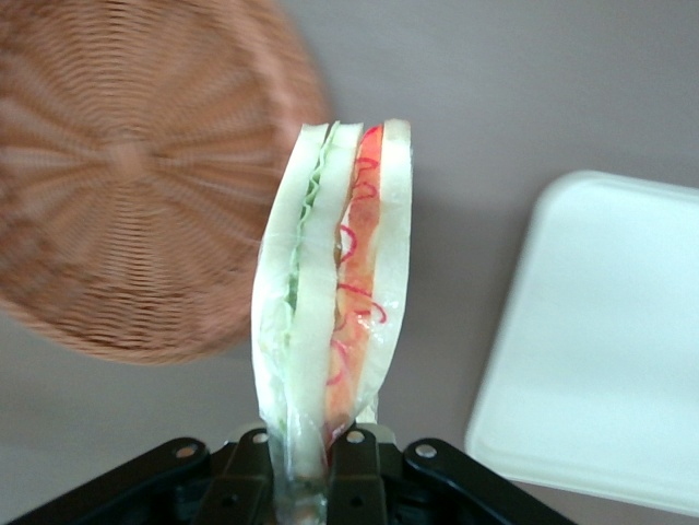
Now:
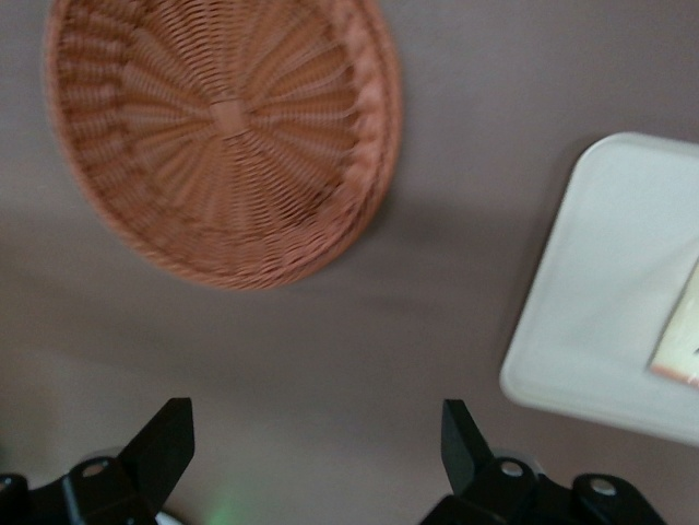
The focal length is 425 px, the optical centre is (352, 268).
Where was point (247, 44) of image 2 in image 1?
[144, 74]
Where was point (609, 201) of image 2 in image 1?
[577, 247]
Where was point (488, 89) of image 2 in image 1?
[431, 121]
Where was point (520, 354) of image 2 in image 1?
[486, 422]
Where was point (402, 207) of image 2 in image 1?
hidden
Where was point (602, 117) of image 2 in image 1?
[563, 151]
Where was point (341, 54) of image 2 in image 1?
[254, 84]
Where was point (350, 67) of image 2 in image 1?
[264, 99]
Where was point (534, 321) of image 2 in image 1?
[500, 383]
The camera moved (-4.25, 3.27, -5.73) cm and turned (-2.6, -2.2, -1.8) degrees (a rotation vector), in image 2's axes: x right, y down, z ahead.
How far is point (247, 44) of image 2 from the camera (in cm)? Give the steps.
Match in image 1: (144, 74)
Lens distortion: small
Without the rotation = (144, 74) rotated by (2.6, 2.2, 1.8) degrees = (166, 48)
Parallax in x = 166 − 247 = -81 px
Pixels from centre = 166 − 352 = -186 px
Depth = (focal length × move right − pixels from centre × move ahead) / parallax = (425 × (-4.25) − (-186) × (-5.73)) / (-81) = (-1806.25 − 1065.78) / (-81) = -2872.03 / (-81) = 35.5 cm
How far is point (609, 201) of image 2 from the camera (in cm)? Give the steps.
Match in image 1: (577, 247)
Lens distortion: small
Without the rotation = (577, 247) rotated by (2.6, 2.2, 1.8) degrees = (600, 234)
Parallax in y = 234 − 201 = 33 px
Pixels from centre = 234 − 268 = -34 px
Depth = (focal length × move down − pixels from centre × move ahead) / parallax = (425 × 3.27 − (-34) × (-5.73)) / 33 = (1389.75 − 194.82) / 33 = 1194.93 / 33 = 36.2 cm
